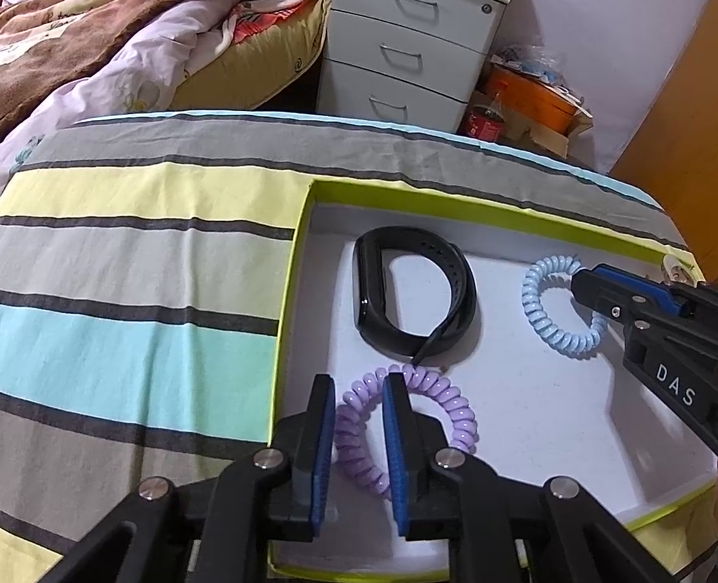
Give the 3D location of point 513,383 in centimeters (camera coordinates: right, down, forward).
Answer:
(6.9, 4.1, 15.5)

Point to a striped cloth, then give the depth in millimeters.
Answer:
(117, 296), 143 millimeters

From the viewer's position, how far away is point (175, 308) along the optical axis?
146mm

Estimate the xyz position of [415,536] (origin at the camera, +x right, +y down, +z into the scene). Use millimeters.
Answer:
(12, 51, 66)

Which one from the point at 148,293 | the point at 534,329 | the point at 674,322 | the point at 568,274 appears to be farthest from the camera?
the point at 568,274

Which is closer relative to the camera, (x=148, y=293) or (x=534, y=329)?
(x=148, y=293)

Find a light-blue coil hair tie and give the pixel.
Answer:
(547,308)

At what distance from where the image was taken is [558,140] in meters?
0.949

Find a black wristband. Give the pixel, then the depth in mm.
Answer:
(412, 296), 170 mm

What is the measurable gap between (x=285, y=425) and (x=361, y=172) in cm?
16.4

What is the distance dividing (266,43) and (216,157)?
2.036 feet

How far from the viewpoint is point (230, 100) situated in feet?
2.056

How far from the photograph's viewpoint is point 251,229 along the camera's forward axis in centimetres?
17.6

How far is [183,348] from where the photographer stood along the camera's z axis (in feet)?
0.450

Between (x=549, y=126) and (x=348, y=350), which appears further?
(x=549, y=126)

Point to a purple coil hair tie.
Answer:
(447,401)

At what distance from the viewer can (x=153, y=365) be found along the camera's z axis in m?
0.131

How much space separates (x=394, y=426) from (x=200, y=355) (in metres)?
0.084

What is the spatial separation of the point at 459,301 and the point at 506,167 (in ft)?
0.505

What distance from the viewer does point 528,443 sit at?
14.0cm

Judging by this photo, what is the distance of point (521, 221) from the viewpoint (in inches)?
6.97
